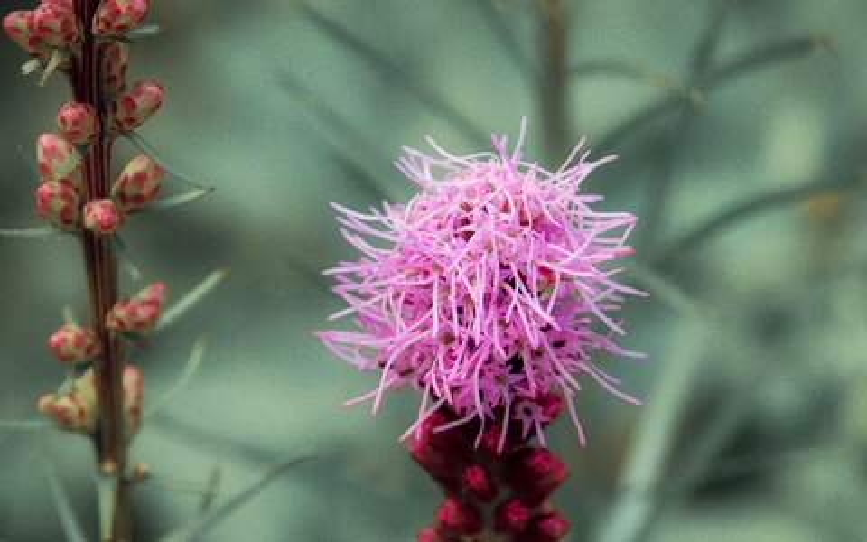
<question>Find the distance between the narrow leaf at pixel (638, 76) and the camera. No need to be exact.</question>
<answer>Approximately 39 centimeters</answer>
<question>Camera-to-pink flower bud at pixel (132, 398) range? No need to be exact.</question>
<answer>Approximately 31 centimeters</answer>
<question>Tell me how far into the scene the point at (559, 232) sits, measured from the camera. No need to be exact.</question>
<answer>Approximately 30 centimeters</answer>
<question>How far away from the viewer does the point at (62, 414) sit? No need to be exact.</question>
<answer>Approximately 30 centimeters</answer>
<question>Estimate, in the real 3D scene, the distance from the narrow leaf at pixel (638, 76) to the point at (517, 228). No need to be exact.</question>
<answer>Approximately 10 centimeters</answer>
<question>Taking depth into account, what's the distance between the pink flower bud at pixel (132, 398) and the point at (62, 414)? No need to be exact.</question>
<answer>Approximately 1 centimeter</answer>
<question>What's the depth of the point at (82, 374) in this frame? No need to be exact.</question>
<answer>Approximately 30 centimeters</answer>
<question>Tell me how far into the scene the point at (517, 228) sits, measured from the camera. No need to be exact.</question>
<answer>Approximately 30 centimeters</answer>
